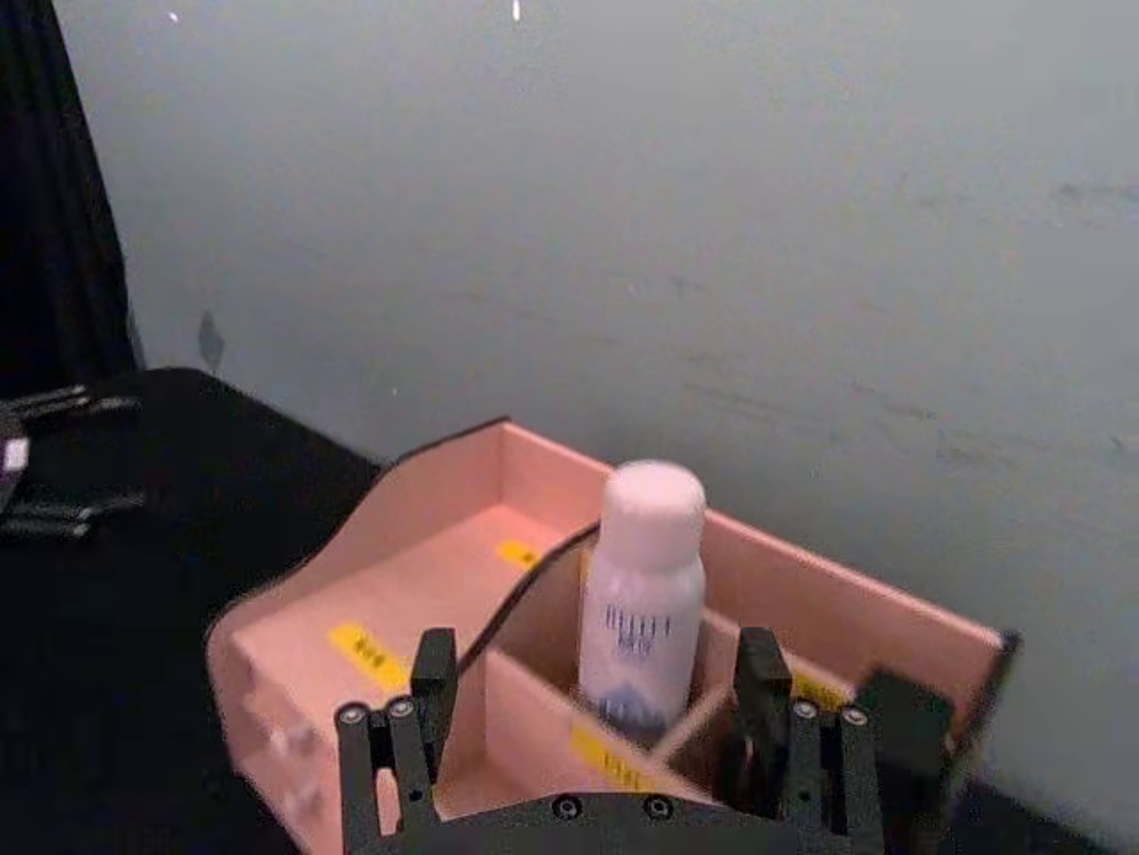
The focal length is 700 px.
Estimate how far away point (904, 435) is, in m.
0.346
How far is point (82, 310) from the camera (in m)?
0.902
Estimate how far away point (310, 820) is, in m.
0.319
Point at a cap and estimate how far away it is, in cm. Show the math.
Pixel: (654, 503)
Endpoints: (647, 567), (659, 461)
Apparent size = √((659 − 647)² + (567 − 461)²) = 107 px
Real size ≈ 3.8 cm
Distance = focal length × real size ÷ apparent size = 700 × 3.8 ÷ 107 = 24.9 cm
